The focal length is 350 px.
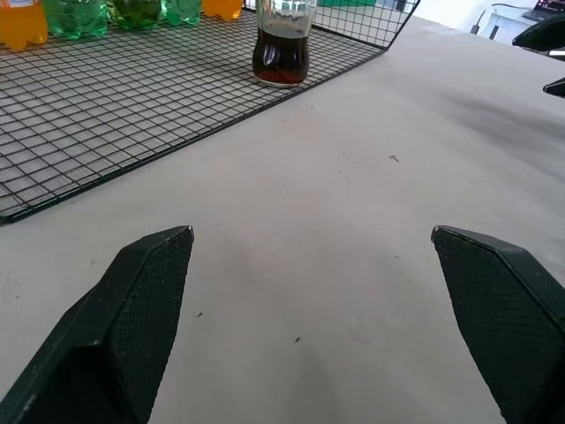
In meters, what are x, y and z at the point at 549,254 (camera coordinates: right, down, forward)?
(0.140, 0.022, 0.182)

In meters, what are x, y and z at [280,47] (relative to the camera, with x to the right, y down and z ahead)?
(-0.002, -0.145, 0.303)

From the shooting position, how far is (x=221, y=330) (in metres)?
0.124

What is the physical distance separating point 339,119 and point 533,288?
221mm

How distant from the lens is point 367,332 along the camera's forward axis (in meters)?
0.131

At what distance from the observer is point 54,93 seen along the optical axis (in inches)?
9.57

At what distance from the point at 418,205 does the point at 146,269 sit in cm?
16.5

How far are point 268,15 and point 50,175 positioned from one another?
0.695 ft

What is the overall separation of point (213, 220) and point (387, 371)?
3.91 inches

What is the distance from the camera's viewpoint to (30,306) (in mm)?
123

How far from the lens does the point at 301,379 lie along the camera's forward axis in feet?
0.380

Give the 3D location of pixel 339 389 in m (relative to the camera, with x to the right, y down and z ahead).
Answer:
(0.019, 0.058, 0.115)

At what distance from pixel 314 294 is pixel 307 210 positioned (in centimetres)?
5.3

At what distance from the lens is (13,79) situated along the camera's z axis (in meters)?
0.250

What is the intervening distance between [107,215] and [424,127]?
23.6 cm

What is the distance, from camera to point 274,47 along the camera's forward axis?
0.992 ft

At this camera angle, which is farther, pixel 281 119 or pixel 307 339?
pixel 281 119

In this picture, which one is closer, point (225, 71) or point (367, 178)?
point (367, 178)

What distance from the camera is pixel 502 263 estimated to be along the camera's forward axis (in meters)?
0.072

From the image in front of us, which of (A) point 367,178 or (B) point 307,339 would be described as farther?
(A) point 367,178

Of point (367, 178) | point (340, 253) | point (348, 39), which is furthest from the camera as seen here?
point (348, 39)

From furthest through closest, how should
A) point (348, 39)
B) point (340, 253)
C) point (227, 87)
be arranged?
point (348, 39)
point (227, 87)
point (340, 253)

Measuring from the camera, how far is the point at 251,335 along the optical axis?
125 mm
